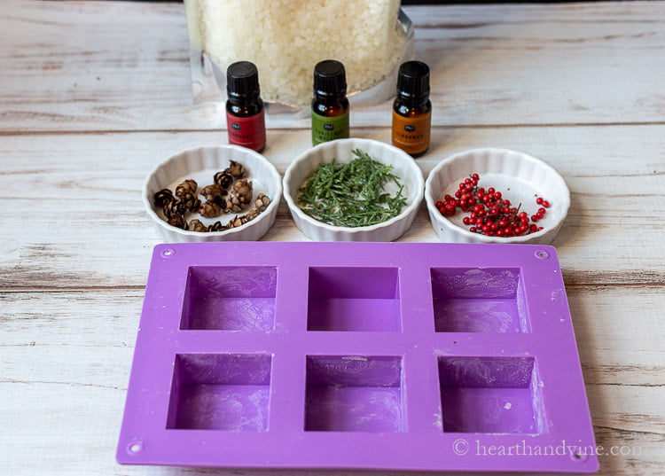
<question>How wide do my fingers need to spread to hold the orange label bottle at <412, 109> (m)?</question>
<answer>Maybe 0.023 m.</answer>
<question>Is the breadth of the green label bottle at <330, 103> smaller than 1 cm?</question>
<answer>No</answer>
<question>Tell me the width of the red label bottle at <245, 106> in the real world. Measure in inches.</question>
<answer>Looks like 0.9 in.</answer>
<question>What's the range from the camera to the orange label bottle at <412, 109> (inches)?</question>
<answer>That's 27.9 in.</answer>
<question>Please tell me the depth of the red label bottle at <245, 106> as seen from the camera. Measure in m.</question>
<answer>The depth is 0.713 m.</answer>
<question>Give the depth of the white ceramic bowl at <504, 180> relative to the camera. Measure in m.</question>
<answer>It's 0.723 m away.</answer>
